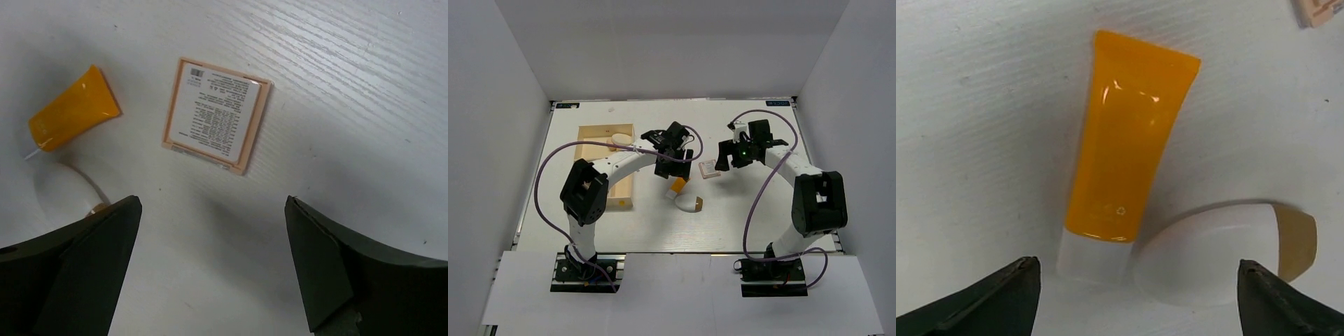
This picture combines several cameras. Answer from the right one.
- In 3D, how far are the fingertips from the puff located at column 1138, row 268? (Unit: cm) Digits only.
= 8.1
